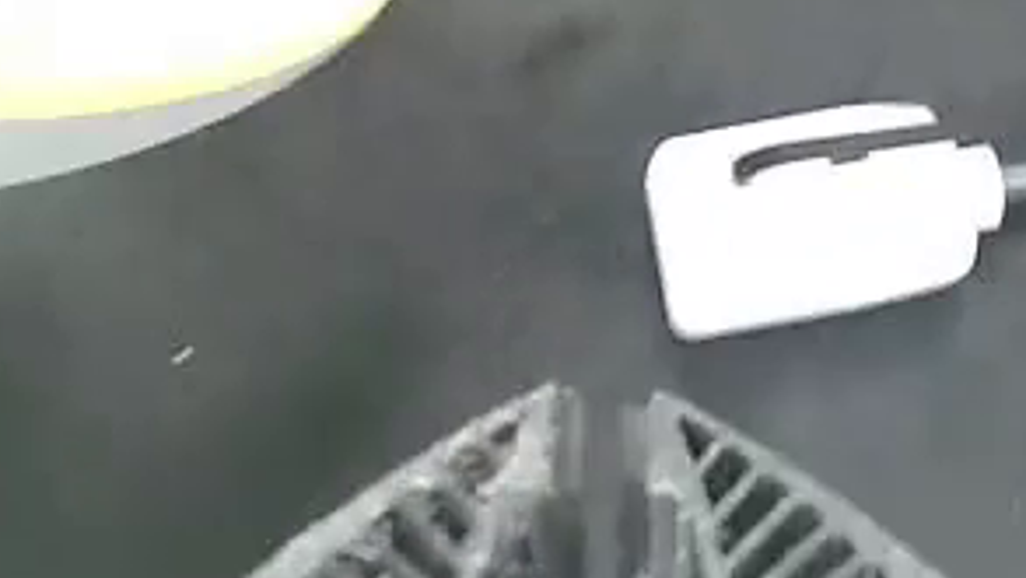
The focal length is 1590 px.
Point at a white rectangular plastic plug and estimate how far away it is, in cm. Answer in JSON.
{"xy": [817, 211], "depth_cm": 24.8}
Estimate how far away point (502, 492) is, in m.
0.118
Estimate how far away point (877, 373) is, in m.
0.265
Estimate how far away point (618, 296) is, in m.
0.264
